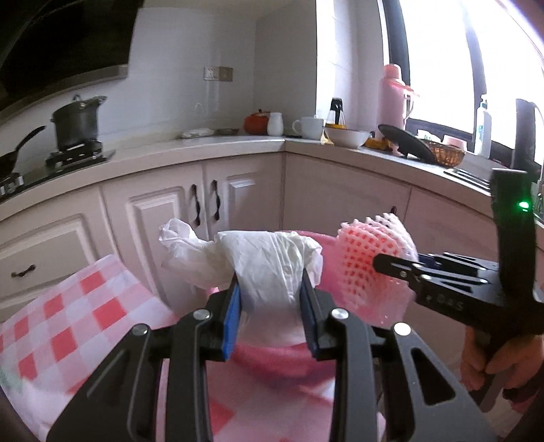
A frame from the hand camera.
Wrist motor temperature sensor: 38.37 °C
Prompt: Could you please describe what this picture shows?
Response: In a kitchen with pale cabinets and a long curved counter, black gripper fingers hold a crumpled white, tissue-like item in front of a pink bin-like container, while another black gripper on the right holds a crumpled pinkish item.

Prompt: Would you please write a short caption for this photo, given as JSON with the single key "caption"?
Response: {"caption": "Two black grippers holding crumpled items by a pink container in a kitchen"}

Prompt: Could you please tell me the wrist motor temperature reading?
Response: 38.37 °C

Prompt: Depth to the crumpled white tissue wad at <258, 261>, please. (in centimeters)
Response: 11.1cm

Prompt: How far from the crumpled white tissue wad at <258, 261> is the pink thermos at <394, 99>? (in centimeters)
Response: 88.0cm

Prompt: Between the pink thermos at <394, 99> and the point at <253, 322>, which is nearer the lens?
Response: the point at <253, 322>

